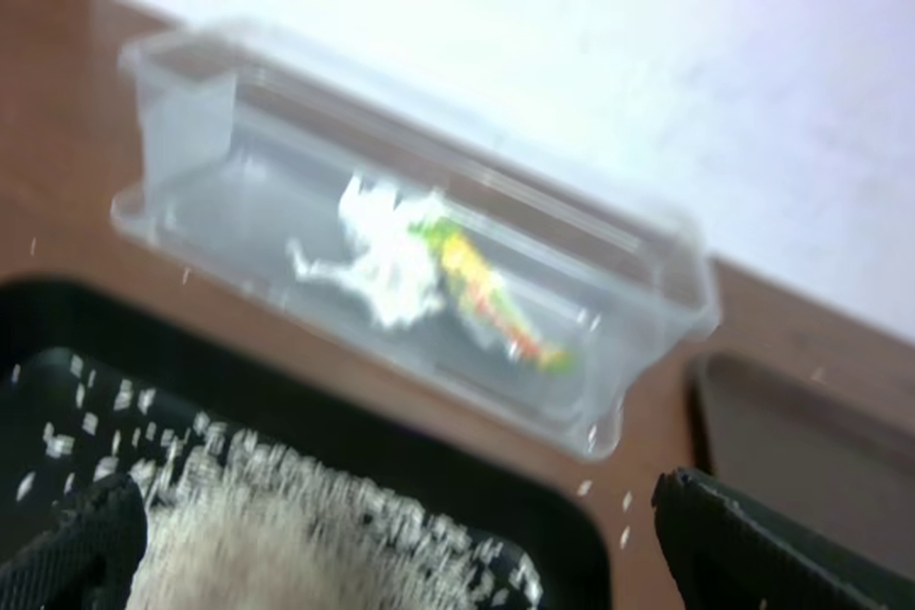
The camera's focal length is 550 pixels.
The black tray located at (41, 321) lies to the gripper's left.
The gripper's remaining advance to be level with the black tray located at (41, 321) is 140 millimeters.
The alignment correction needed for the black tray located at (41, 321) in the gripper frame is 155 millimeters to the left and 39 millimeters down.
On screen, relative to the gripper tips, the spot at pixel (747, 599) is lower.
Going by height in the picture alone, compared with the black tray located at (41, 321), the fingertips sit lower.
